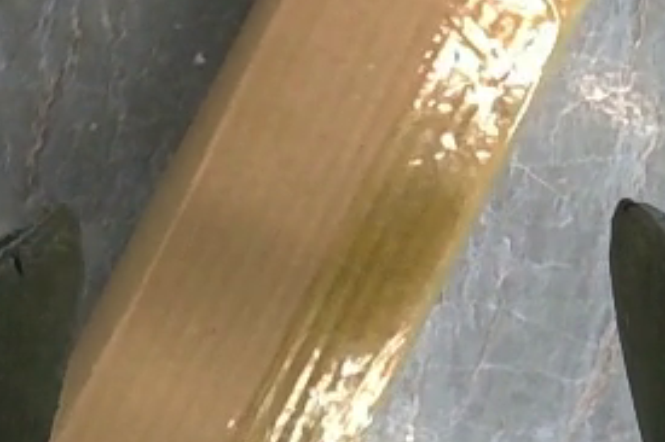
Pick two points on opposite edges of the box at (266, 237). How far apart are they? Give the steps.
True span ≈ 5.6 cm
Opposite edges: (162, 185), (421, 316)
Apparent span = √((421 − 162)² + (316 − 185)²) = 290 px
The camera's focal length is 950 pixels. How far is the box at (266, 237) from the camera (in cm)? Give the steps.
Distance from the camera = focal length × true span / apparent span = 950 × 5.6 / 290 = 18.3 cm
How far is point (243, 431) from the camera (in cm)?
17.6
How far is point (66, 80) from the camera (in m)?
0.255
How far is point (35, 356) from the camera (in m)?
0.126
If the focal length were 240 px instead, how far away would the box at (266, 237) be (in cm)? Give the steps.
Distance from the camera = focal length × true span / apparent span = 240 × 5.6 / 290 = 4.6 cm
